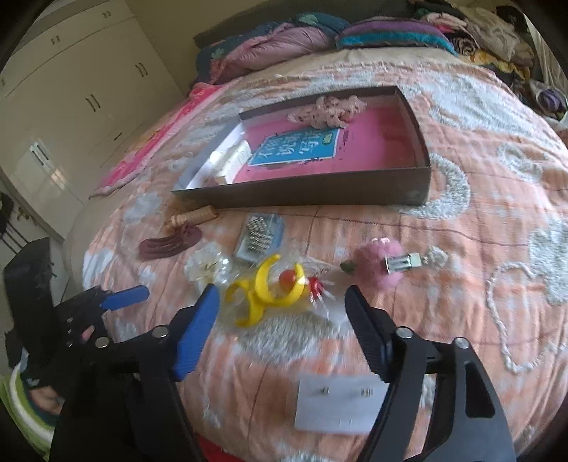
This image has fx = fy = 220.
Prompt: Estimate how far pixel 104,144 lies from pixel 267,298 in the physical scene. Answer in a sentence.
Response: The Euclidean distance from pixel 267,298 to pixel 104,144 measures 251.0 centimetres.

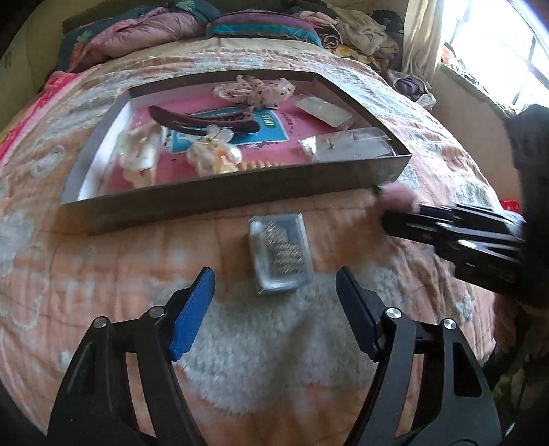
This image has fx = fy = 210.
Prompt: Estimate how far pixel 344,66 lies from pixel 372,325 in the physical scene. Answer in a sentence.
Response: The Euclidean distance from pixel 372,325 to pixel 344,66 measures 71.6 centimetres.

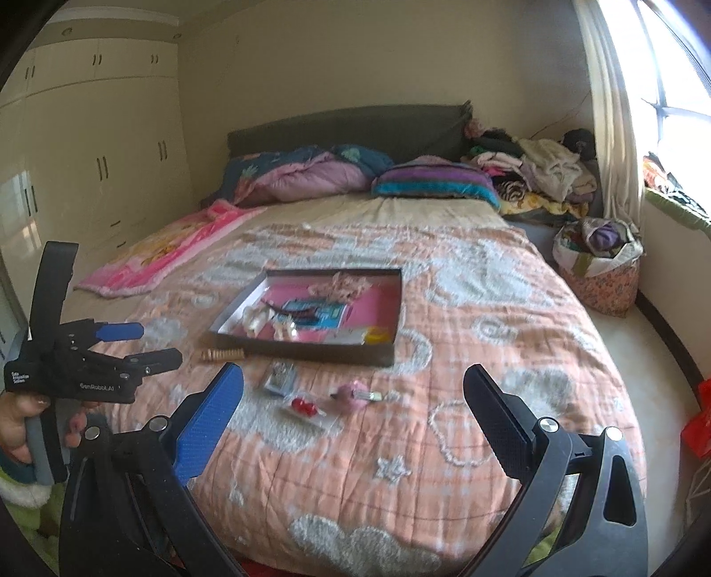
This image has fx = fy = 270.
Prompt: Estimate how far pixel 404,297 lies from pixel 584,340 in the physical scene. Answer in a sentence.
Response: The Euclidean distance from pixel 584,340 to pixel 404,297 measures 34.2 centimetres.

